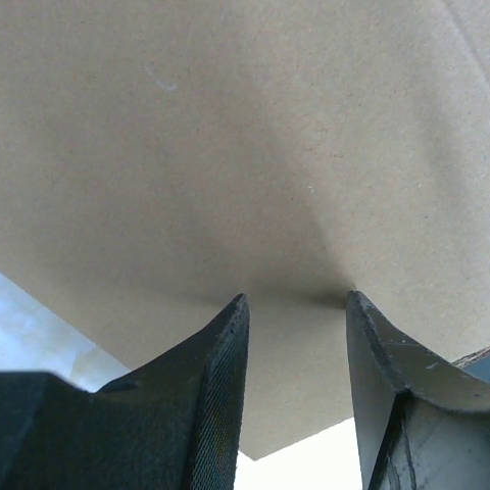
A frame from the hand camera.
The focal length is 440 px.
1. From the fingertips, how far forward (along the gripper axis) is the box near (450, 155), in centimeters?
About 2.4 centimeters
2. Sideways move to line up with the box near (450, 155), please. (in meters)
0.045 meters right
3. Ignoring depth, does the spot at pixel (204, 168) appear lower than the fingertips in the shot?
No
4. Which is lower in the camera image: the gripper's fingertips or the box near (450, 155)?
The gripper's fingertips
